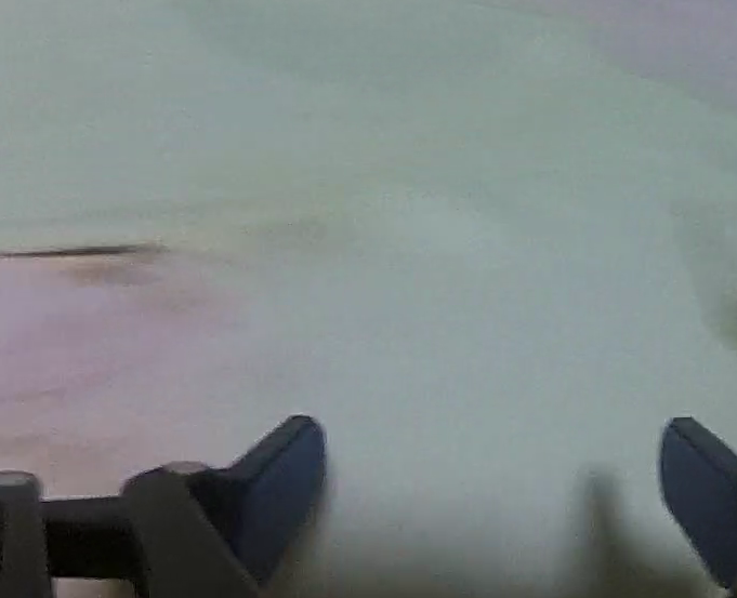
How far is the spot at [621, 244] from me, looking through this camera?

260 millimeters

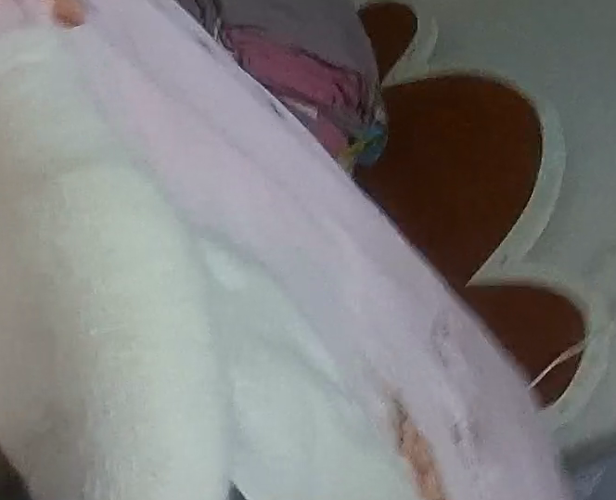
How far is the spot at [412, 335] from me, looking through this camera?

603 millimeters

